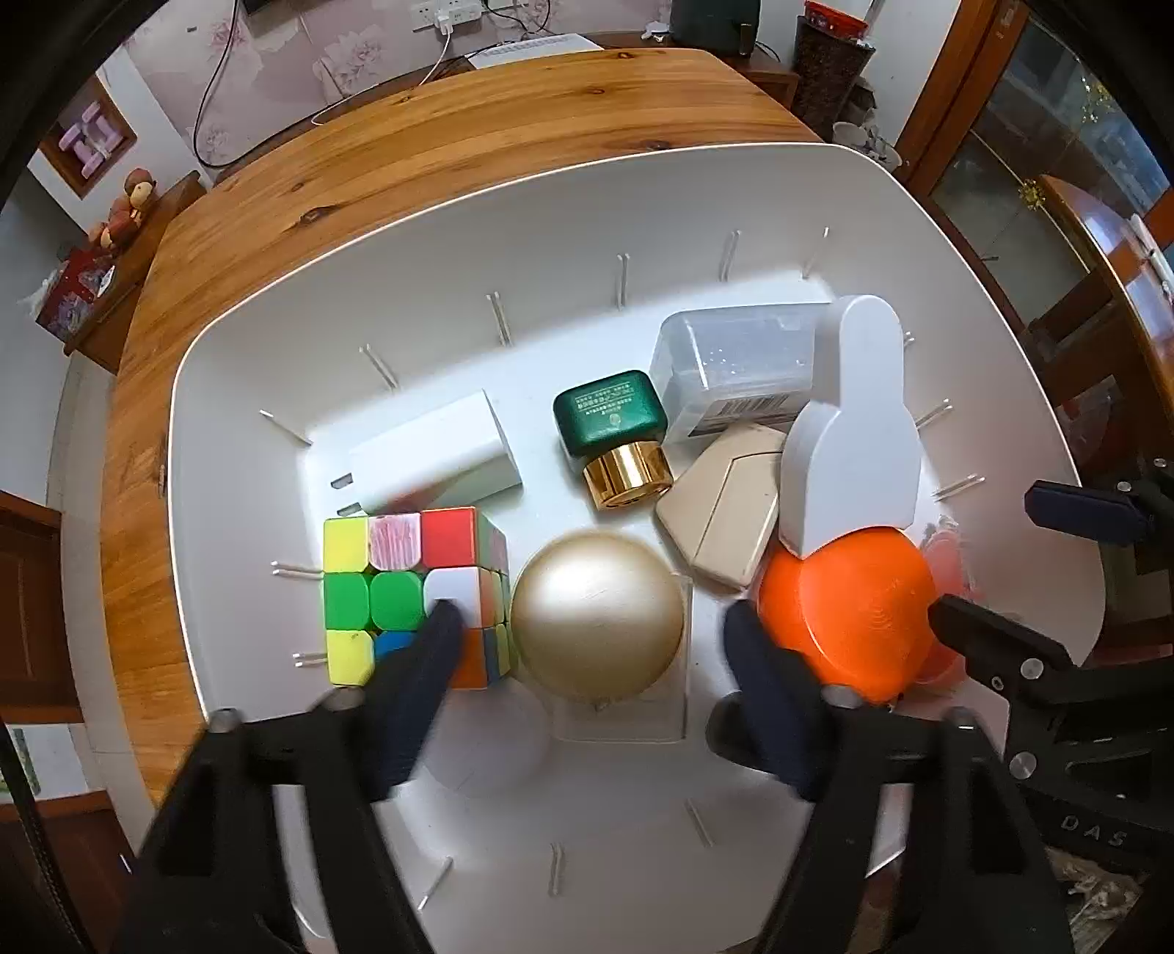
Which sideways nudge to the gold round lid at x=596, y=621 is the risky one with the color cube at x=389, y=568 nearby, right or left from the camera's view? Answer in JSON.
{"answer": "left"}
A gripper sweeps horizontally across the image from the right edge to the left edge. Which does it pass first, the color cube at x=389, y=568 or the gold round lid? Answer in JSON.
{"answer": "the gold round lid"}
